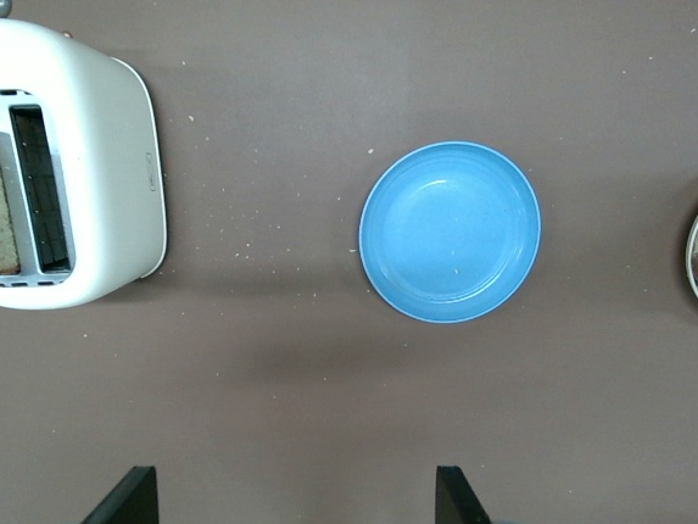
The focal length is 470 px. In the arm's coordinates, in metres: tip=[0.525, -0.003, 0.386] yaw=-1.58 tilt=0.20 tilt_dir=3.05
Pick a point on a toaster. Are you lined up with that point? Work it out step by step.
Toaster: pixel (68, 110)
Spot straight below the gripper: (324, 254)
Error right in the picture ≈ -0.186 m
Error up in the picture ≈ 0.146 m
Picture right, in the arm's axes = (cos(yaw), sin(yaw)) = (cos(-1.58), sin(-1.58)) = (-0.009, -1.000)
Picture up, in the arm's axes = (-sin(yaw), cos(yaw)) = (1.000, -0.009)
Move = error right × picture right + error up × picture up = -0.186 × (-0.009, -1.000) + 0.146 × (1.000, -0.009) = (0.148, 0.185) m
Target = tip + move = (0.525, -0.003) + (0.148, 0.185) = (0.673, 0.182) m
Length of the move = √(0.148² + 0.185²) = 0.237 m
Lined up (within 0.02 m)? 0.237 ≥ 0.02, so no
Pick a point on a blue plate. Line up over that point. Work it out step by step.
Blue plate: pixel (450, 228)
Spot straight below the gripper: (324, 254)
Error right in the picture ≈ 0.142 m
Error up in the picture ≈ 0.028 m
Picture right, in the arm's axes = (cos(yaw), sin(yaw)) = (cos(-1.58), sin(-1.58)) = (-0.009, -1.000)
Picture up, in the arm's axes = (-sin(yaw), cos(yaw)) = (1.000, -0.009)
Move = error right × picture right + error up × picture up = 0.142 × (-0.009, -1.000) + 0.028 × (1.000, -0.009) = (0.027, -0.142) m
Target = tip + move = (0.525, -0.003) + (0.027, -0.142) = (0.552, -0.145) m
Length of the move = √(0.027² + (-0.142)²) = 0.145 m
Already lined up (within 0.02 m)? 0.145 ≥ 0.02, so no
